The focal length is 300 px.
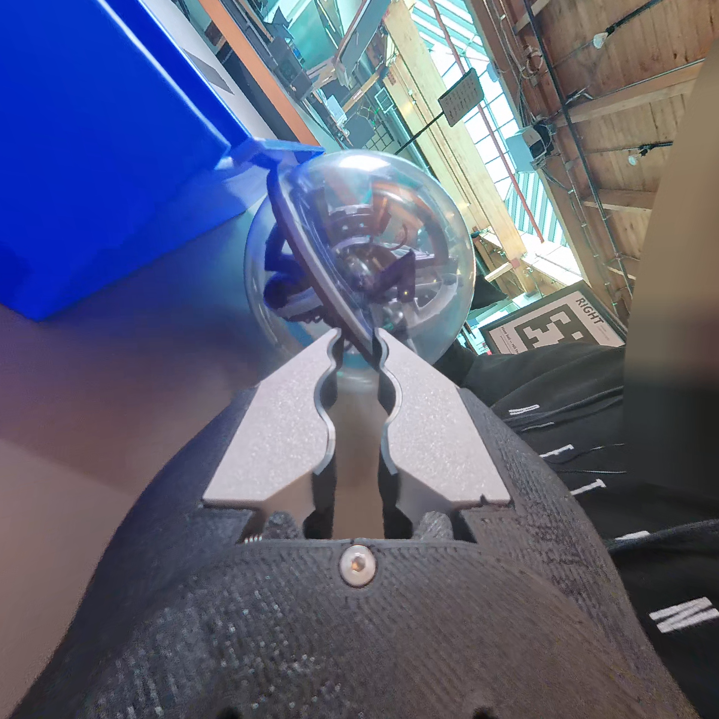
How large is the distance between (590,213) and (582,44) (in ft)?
7.248

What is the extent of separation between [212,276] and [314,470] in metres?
0.192

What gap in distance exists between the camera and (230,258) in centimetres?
24.6

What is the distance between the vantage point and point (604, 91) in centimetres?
352.0

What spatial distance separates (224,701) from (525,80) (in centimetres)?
605.5

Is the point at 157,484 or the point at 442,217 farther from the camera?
the point at 442,217

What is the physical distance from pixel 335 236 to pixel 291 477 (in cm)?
12.1

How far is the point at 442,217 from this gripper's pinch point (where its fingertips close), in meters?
0.079

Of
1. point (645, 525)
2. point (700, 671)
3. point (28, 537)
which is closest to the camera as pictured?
point (28, 537)

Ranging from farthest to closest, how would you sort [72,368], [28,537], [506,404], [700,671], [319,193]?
[506,404] > [700,671] > [319,193] > [72,368] > [28,537]

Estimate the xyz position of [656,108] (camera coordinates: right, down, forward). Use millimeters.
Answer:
(3011, -2544, 3061)

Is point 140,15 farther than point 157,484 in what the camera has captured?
Yes

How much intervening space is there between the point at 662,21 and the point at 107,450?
183.39 inches

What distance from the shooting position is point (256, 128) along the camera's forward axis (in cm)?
55.0

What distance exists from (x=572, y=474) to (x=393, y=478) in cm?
32.1

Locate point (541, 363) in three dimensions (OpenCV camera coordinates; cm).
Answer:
(27.2, 0.6, 45.1)

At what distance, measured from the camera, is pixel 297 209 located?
138 millimetres

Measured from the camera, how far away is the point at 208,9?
0.575 metres

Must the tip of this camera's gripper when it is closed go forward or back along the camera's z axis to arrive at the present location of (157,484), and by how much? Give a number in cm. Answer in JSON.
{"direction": "back", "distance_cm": 8.6}

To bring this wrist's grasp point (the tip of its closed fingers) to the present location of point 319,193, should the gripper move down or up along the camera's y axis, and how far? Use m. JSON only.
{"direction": "up", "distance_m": 0.068}

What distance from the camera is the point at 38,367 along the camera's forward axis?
10.6 centimetres

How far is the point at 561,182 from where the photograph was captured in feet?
15.413

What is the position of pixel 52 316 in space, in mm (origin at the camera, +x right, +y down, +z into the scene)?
(-119, -16, 117)

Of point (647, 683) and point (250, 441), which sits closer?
point (647, 683)

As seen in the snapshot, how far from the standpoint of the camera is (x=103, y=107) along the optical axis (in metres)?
0.070

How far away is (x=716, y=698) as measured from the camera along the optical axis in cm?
18.4

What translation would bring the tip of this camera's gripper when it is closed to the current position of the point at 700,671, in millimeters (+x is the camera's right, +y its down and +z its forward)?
(211, 207, 34)
